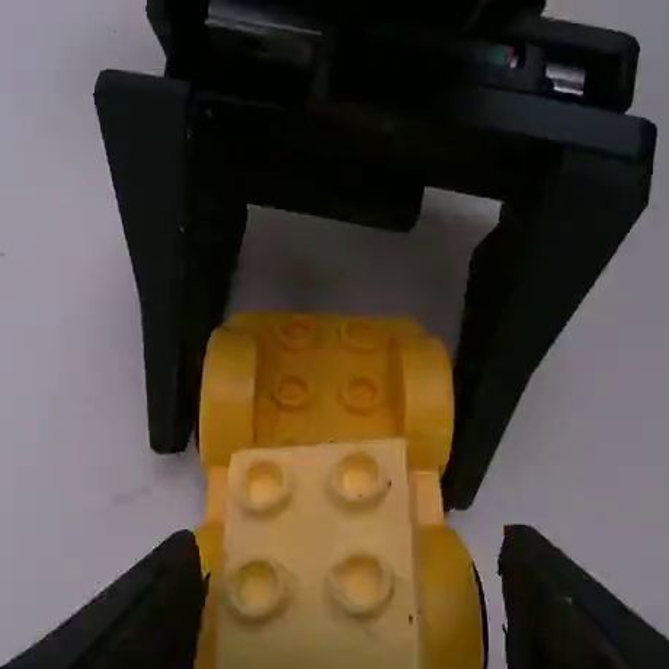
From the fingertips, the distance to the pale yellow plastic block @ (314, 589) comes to 0.009 metres.
